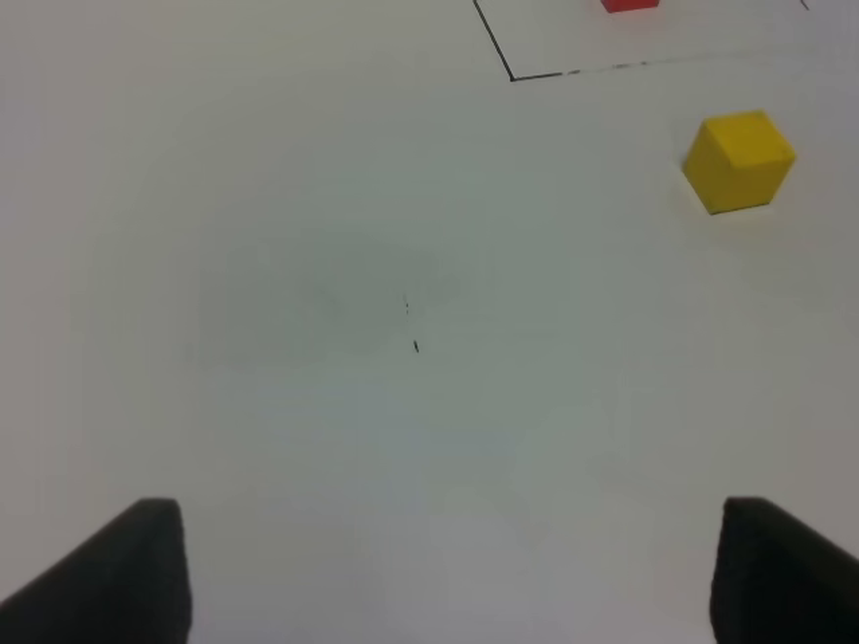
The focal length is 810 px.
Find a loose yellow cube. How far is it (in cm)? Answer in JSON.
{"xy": [737, 163], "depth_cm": 44.3}
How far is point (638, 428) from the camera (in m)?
0.389
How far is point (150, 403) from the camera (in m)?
0.382
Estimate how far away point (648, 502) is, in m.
0.368
